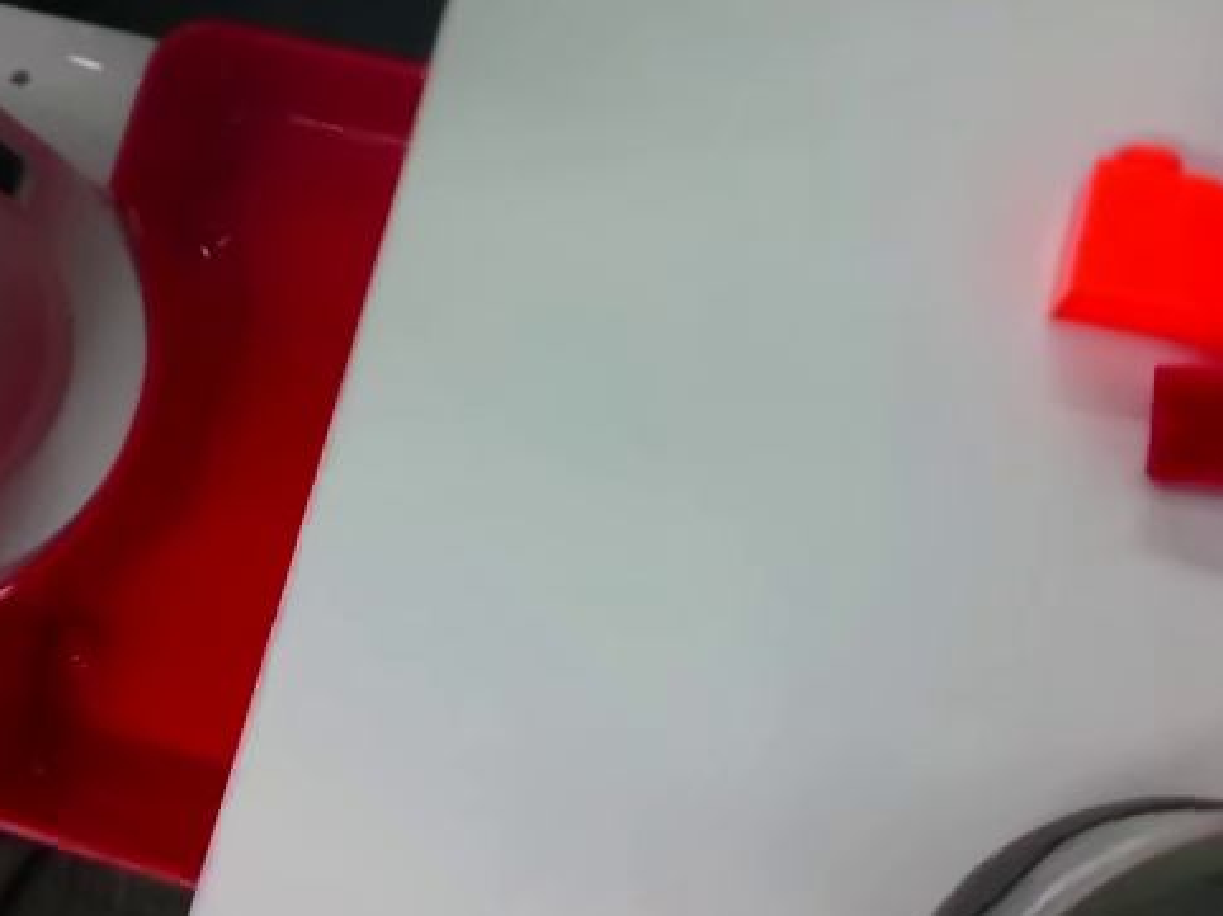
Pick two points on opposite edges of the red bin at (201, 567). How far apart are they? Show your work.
Actual span ≈ 35.9 cm
Edges: (54, 842), (291, 38)
Span in the image = √((291 - 54)² + (842 - 38)²) = 838 px
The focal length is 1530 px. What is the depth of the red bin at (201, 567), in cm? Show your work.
Depth = focal length · actual span / span in the image = 1530 · 35.9 / 838 = 65.5 cm
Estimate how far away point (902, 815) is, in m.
0.210
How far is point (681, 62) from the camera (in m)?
0.234
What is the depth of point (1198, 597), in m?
0.210
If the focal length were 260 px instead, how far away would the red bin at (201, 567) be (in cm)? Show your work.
Depth = focal length · actual span / span in the image = 260 · 35.9 / 838 = 11.1 cm
